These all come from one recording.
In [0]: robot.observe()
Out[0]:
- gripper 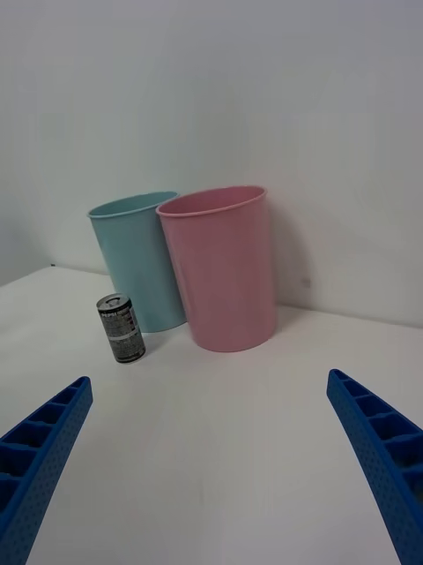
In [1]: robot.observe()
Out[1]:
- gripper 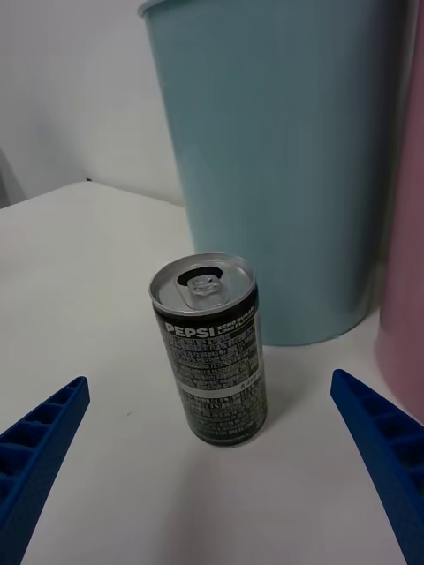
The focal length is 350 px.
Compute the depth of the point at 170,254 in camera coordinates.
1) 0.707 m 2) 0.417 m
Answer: 2
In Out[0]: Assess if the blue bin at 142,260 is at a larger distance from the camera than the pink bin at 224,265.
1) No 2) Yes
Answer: 2
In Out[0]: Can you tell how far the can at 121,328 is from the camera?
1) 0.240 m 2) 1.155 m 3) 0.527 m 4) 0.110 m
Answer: 3
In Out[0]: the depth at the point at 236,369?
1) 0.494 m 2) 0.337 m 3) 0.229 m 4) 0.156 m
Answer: 1
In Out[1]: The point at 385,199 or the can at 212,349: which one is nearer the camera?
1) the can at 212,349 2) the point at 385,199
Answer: 1
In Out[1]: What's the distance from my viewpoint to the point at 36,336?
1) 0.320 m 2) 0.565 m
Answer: 1
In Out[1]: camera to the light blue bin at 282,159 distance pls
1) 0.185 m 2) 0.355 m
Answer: 1
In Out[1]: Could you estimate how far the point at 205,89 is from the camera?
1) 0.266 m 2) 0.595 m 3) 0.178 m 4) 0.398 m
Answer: 3
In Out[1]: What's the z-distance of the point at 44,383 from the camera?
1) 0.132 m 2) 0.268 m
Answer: 2
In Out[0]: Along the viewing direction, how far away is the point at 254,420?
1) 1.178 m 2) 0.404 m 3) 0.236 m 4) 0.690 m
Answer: 2
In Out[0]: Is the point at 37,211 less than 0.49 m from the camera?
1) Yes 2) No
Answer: 2
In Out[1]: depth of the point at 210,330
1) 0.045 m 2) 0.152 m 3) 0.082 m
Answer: 2
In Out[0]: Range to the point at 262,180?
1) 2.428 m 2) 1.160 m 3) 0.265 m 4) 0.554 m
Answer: 4
